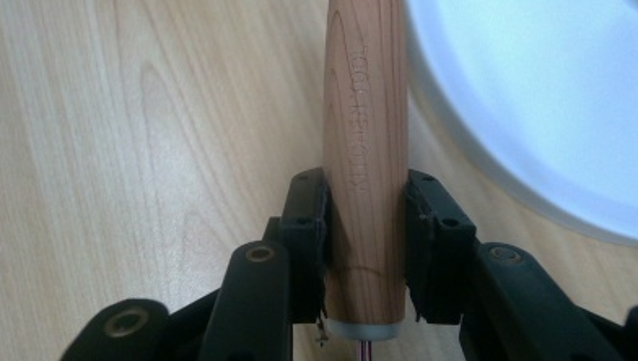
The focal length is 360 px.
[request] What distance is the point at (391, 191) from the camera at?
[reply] 93 mm
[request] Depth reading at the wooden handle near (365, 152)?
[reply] 92 mm
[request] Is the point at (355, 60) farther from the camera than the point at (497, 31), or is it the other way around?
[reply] the point at (497, 31)
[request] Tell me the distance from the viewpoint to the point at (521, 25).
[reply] 144 mm
